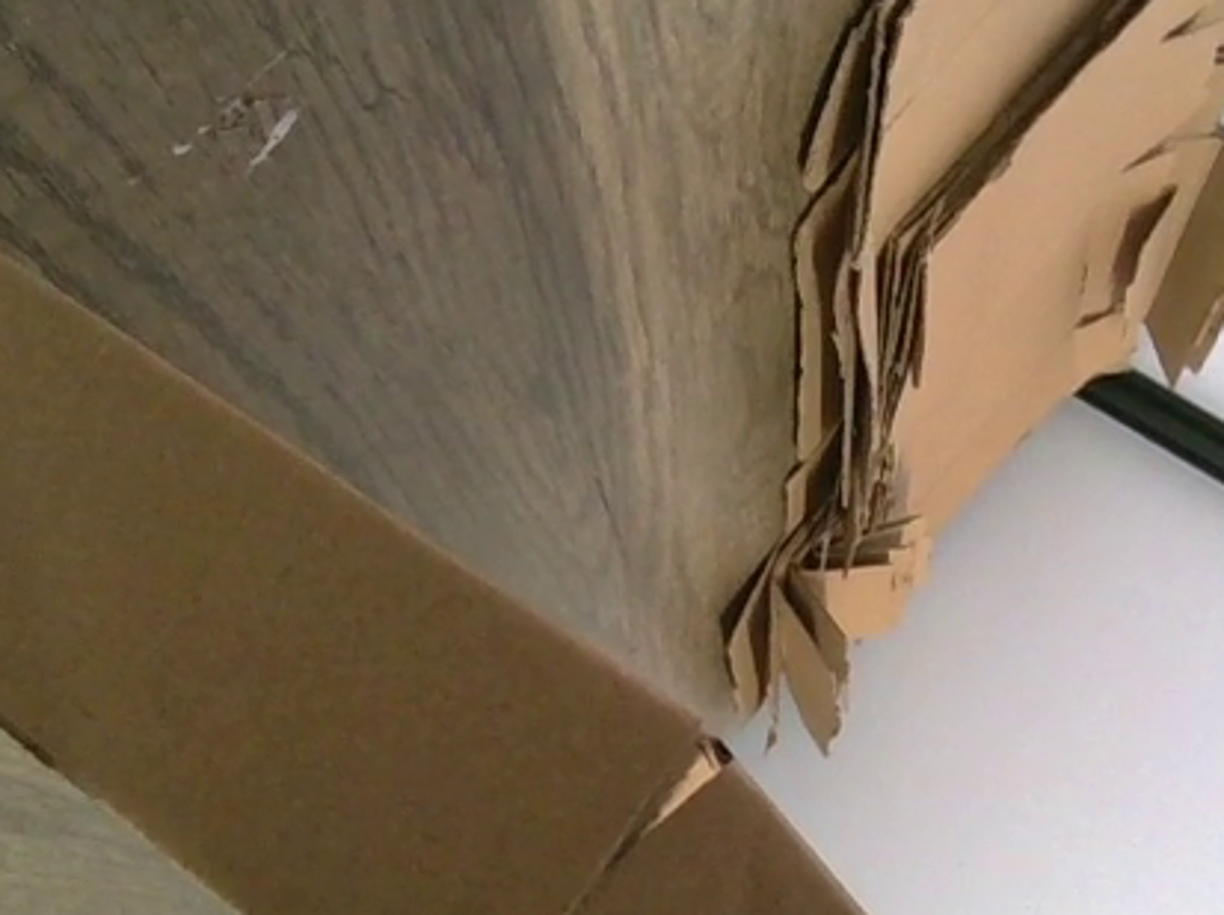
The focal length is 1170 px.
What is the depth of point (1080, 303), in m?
0.701
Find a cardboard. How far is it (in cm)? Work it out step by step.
Pixel: (404, 771)
Edges: (170, 854), (393, 522)
Span in the image = √((393 - 170)² + (854 - 522)²) = 400 px
True span ≈ 3.1 cm
Distance from the camera = focal length × true span / span in the image = 1170 × 3.1 / 400 = 9.1 cm
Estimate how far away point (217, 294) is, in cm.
19.9
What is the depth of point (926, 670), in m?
0.835
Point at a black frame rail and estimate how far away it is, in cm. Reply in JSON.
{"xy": [1219, 451], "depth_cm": 85.5}
